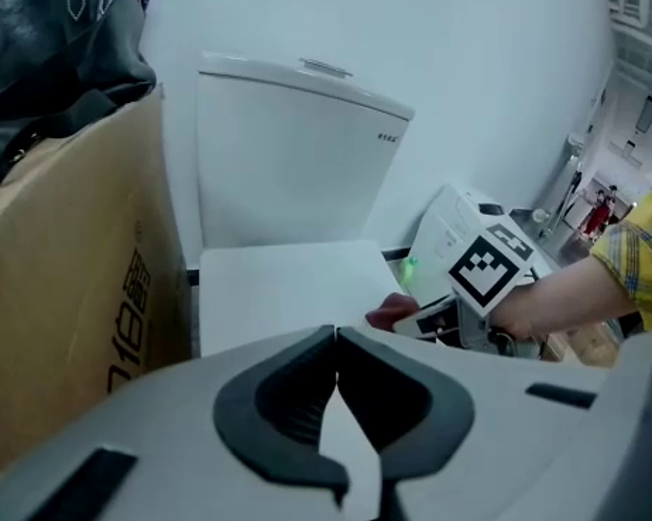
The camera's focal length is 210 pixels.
distance from pixel (328, 215) to the lid located at (288, 285) is roughly 16 cm
The distance separating pixel (302, 328) and pixel (225, 172) is roughly 26 cm.
The picture puts pixel (302, 328) at a depth of 31 cm.
Depth comparison of pixel (518, 201) and the lid located at (288, 285): the farther is pixel (518, 201).
From where the picture was taken, pixel (225, 172) is about 29 cm away.
The distance separating pixel (367, 115) and pixel (441, 324) is roughly 32 cm.
In the depth comparison of pixel (441, 324) and pixel (367, 115), the closer one is pixel (441, 324).
From where the picture was taken, pixel (491, 202) is about 75 cm away.
